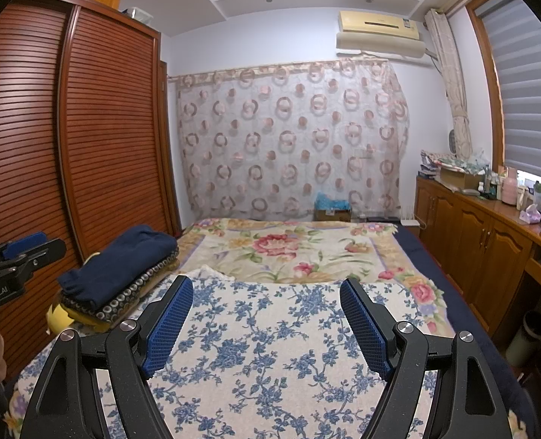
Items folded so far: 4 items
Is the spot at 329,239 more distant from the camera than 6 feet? No.
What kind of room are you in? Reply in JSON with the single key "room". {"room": "bedroom"}
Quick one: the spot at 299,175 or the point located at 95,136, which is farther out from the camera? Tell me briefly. The spot at 299,175 is farther.
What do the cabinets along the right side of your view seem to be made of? They seem to be made of brown wood.
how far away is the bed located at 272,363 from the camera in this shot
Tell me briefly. 1.0 feet, roughly.
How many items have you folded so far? I have folded 4 items so far.
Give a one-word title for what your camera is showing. Bedroom
